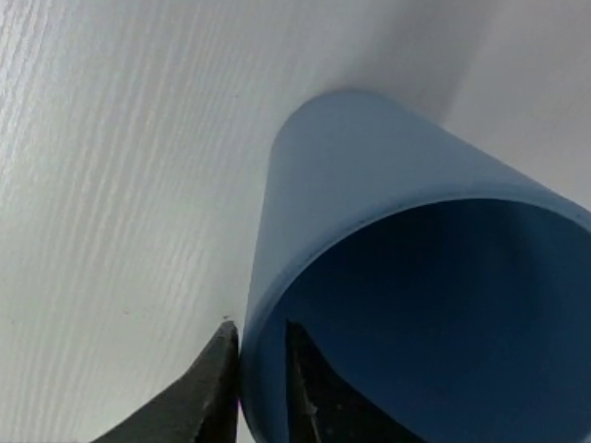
Is the spot at [331, 116] nearer the camera than the spot at [80, 189], or is it the reverse? Answer: the spot at [331, 116]
Tell me: the spot at [293, 67] or the spot at [380, 396], which is nearer the camera? Answer: the spot at [380, 396]
Estimate the camera's range to the spot at [455, 40]. Answer: 22.8 cm
Kindly provide the distance between the spot at [309, 353] and the spot at [380, 396]. Answer: 6.5 cm
closer one? the spot at [145, 102] / the spot at [309, 353] Answer: the spot at [309, 353]
Find the distance between the spot at [293, 67] and the spot at [455, 40]. Answer: 5.9 cm
